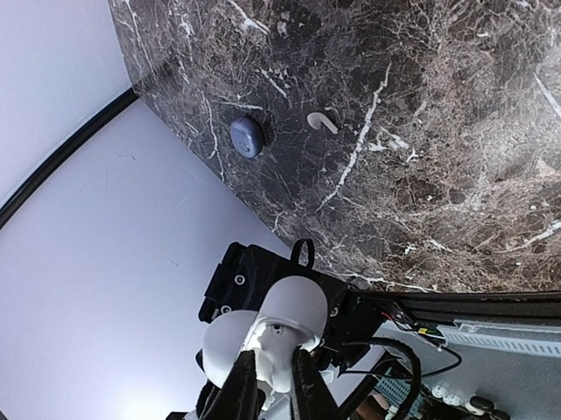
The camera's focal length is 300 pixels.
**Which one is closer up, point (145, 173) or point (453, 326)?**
Point (453, 326)

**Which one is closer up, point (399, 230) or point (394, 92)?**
Point (394, 92)

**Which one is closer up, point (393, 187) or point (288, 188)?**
Point (393, 187)

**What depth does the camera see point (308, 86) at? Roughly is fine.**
25 centimeters

